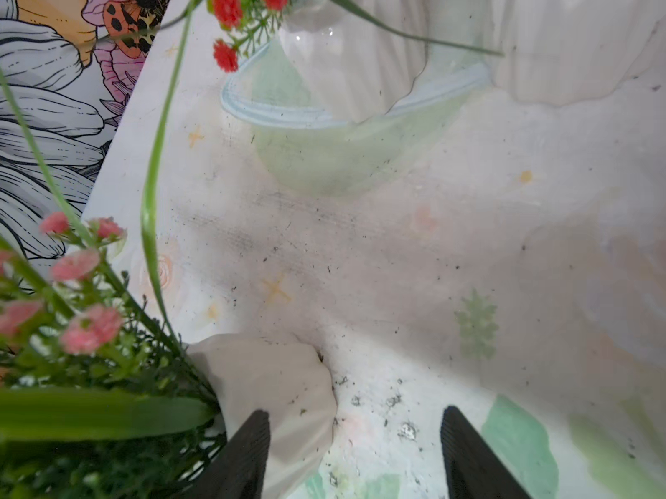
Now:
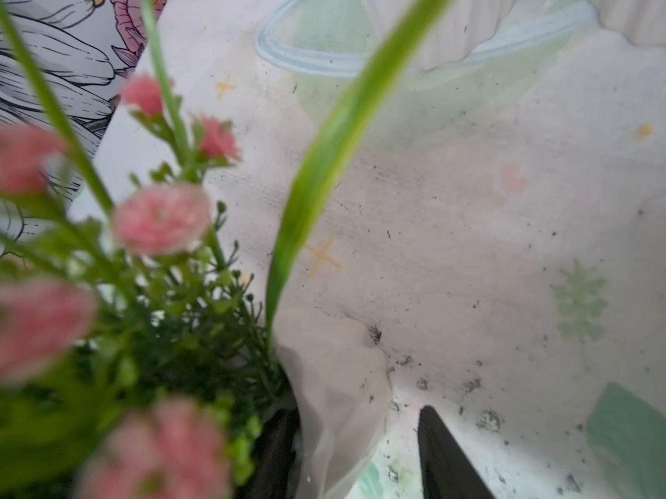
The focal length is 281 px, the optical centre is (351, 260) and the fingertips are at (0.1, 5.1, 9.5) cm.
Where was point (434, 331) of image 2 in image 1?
[365, 354]
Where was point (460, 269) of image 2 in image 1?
[385, 299]
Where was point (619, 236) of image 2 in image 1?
[507, 269]
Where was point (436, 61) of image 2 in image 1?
[365, 115]
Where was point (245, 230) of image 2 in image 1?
[213, 267]
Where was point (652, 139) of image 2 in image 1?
[533, 184]
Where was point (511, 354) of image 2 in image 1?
[424, 372]
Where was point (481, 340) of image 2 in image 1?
[401, 361]
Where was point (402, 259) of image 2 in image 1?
[340, 291]
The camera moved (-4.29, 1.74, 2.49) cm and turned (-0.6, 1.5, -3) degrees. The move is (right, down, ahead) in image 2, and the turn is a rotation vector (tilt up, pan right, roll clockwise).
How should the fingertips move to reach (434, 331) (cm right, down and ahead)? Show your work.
Same point in image 1: (365, 354)
Lens distortion: small
Corrected for the turn = (365, 354) rotated by (0.6, -1.5, 3) degrees = (353, 351)
Shift in x = 353 − 434 = -81 px
Pixels from centre = 353 − 351 = 2 px
Depth = (focal length × move right − pixels from centre × move ahead) ÷ shift = (281 × (-4.29) − 2 × 2.49) ÷ (-81) = (-1205.49 − 4.98) ÷ (-81) = -1210.47 ÷ (-81) = 14.9 cm
Right of the camera ≈ 4.4 cm
Down from the camera ≈ 3.5 cm
Offset = (right, down, depth) − fingertips = (4.4, 3.5, 14.9) − (0.1, 5.1, 9.5) = (4.3, -1.6, 5.4) cm
Between the fingers? no
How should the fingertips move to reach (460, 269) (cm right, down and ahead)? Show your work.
Same point in image 1: (385, 299)
Lens distortion: small
Corrected for the turn = (385, 299) rotated by (0.6, -1.5, 3) degrees = (376, 297)
Shift in x = 376 − 460 = -84 px
Pixels from centre = 376 − 351 = 25 px
Depth = (focal length × move right − pixels from centre × move ahead) ÷ shift = (281 × (-4.29) − 25 × 2.49) ÷ (-84) = (-1205.49 − 62.25) ÷ (-84) = -1267.74 ÷ (-84) = 15.1 cm
Right of the camera = (x − centre x) × depth ÷ focal length = (460 − 351) × 15.1 ÷ 281 = 5.9 cm
Down from the camera = (y − centre y) × depth ÷ focal length = (269 − 260) × 15.1 ÷ 281 = 0.5 cm
Offset = (right, down, depth) − fingertips = (5.9, 0.5, 15.1) − (0.1, 5.1, 9.5) = (5.8, -4.6, 5.6) cm
Between the fingers? no
